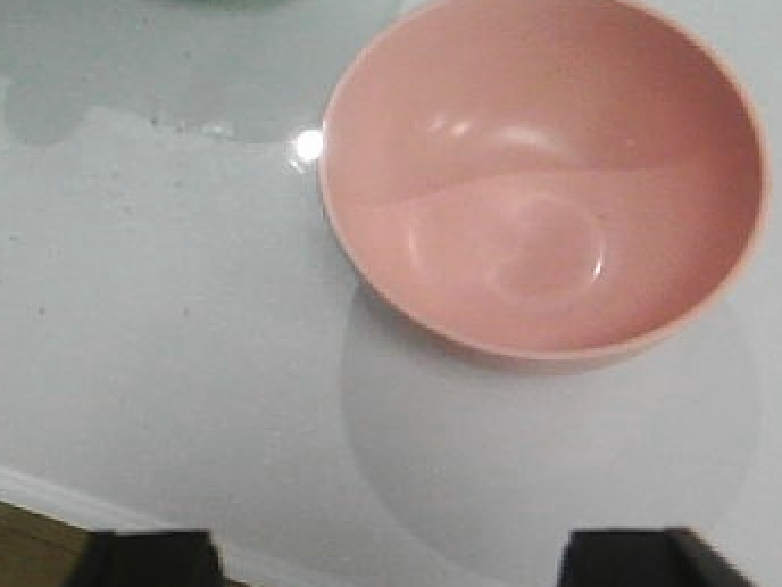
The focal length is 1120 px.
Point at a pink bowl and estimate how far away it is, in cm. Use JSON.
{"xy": [542, 174], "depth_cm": 38.8}
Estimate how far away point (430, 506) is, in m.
0.35
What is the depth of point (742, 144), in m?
0.35
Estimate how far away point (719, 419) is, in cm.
36.0
